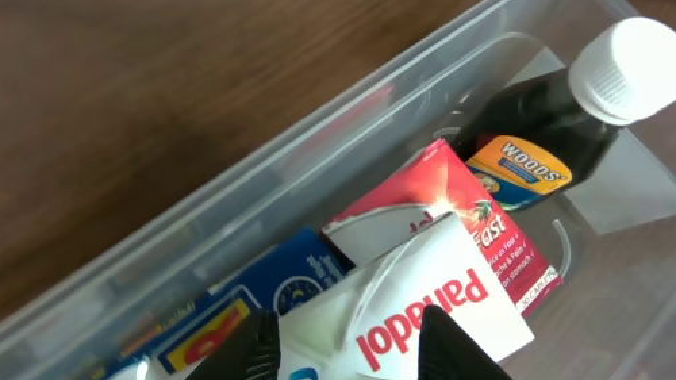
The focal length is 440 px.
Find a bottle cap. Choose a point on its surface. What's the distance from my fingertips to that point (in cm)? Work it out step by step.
Where the fingertips would meet: at (332, 329), depth: about 9.5 cm
Bottle cap: at (633, 70), depth: about 13.1 cm
Forward = object depth - fingertip depth = 13.1 - 9.5 = 3.6 cm
Right of the fingertips: about 9.0 cm
Down from the fingertips: about -6.5 cm
Total distance = sqrt(forward^2 + right^2 + down^2) = sqrt(3.6^2 + 9.0^2 + (-6.5)^2) = 11.7 cm
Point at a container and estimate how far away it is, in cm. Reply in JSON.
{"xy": [650, 323], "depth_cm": 22.7}
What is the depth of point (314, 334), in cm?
13.9
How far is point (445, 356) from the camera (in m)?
0.071
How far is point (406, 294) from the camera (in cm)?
14.4
